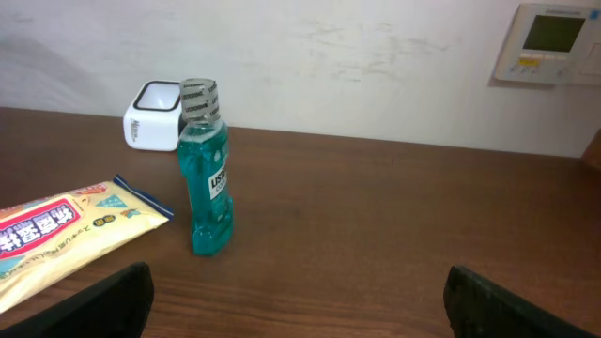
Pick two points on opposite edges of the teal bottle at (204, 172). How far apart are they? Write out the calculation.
Real size ≈ 17.7 cm
Edges: (198, 79), (210, 254)
Size in pixels = √((210 − 198)² + (254 − 79)²) = 175 px
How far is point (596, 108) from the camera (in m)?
0.59
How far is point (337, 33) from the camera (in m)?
0.54
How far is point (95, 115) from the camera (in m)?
0.64
